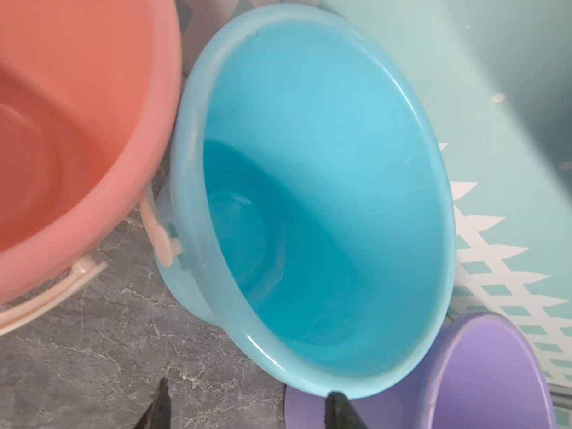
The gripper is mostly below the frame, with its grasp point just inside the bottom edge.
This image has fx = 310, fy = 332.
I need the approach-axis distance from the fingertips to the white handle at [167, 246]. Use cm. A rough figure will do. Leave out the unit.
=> 7
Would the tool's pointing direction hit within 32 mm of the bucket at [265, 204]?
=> No.
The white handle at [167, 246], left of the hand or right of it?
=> left
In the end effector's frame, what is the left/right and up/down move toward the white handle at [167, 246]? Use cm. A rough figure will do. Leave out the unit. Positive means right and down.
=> -4, -2
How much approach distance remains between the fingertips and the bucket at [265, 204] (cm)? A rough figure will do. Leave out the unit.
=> 29
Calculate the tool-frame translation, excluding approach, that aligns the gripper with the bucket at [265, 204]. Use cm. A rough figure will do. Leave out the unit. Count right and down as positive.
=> 3, 4
